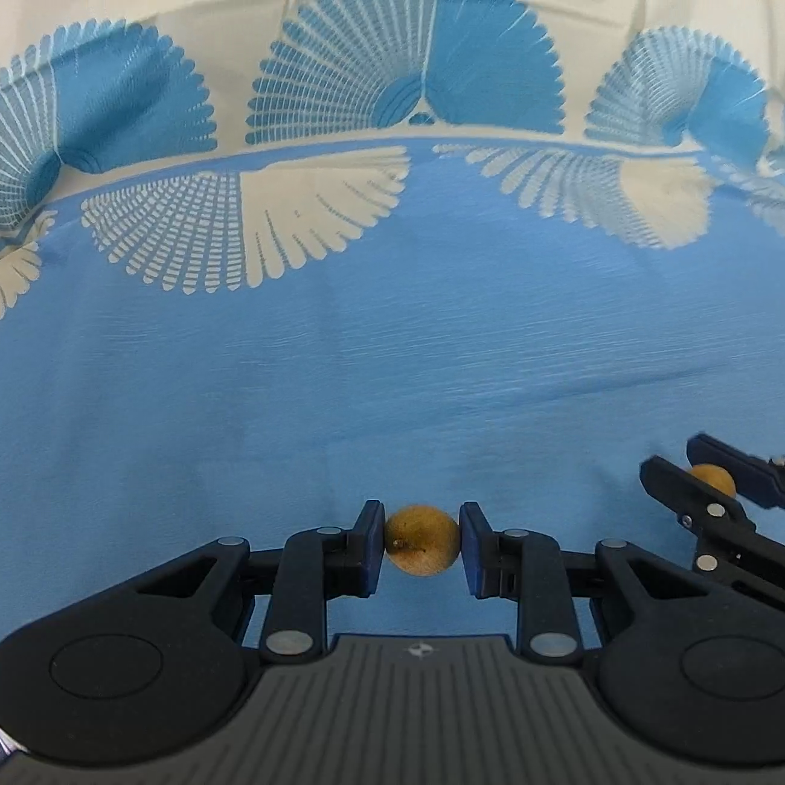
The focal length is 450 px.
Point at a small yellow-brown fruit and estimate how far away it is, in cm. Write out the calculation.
Pixel: (422, 538)
Edges: (422, 505), (422, 576)
Size in pixels = 576 − 505 = 71 px
Physical size ≈ 2.2 cm
Depth = focal length × physical size / size in pixels = 450 × 2.2 / 71 = 13.9 cm
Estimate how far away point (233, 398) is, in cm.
20.0
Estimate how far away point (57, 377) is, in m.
0.192
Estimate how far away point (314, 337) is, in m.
0.220
